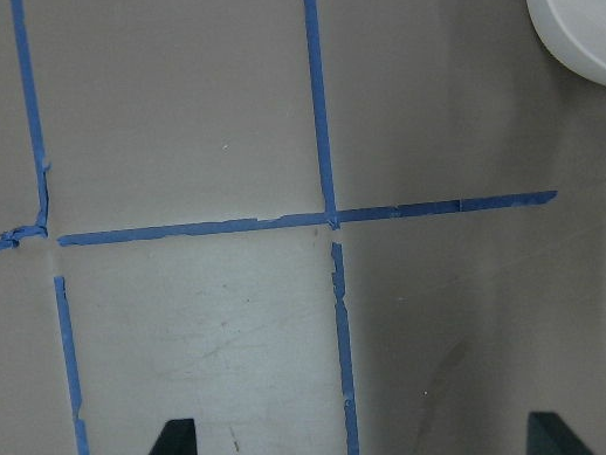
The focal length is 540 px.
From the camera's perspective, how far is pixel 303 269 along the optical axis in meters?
0.458

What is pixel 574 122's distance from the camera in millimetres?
432

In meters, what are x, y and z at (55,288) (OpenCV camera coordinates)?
(-0.213, 0.053, 0.474)

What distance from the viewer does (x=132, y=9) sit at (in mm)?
446

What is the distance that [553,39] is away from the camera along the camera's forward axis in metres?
0.400

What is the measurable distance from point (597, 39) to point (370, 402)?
13.78 inches

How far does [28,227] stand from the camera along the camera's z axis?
18.52 inches

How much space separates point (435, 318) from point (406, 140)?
151mm

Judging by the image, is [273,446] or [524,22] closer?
[524,22]

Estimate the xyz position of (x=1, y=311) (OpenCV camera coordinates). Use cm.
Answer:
(-26.3, 7.4, 47.9)

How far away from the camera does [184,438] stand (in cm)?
13.3

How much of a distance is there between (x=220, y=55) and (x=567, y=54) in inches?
10.57

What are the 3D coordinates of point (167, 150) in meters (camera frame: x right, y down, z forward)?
(-0.112, -0.064, 0.456)

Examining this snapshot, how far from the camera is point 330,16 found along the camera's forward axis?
0.437m

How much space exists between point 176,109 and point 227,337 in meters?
0.197

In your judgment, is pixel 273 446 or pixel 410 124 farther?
pixel 273 446

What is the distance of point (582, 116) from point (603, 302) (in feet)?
0.507

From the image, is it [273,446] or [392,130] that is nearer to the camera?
[392,130]

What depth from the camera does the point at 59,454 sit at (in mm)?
490

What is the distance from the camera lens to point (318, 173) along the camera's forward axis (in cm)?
45.0

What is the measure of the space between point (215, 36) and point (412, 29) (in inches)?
6.24
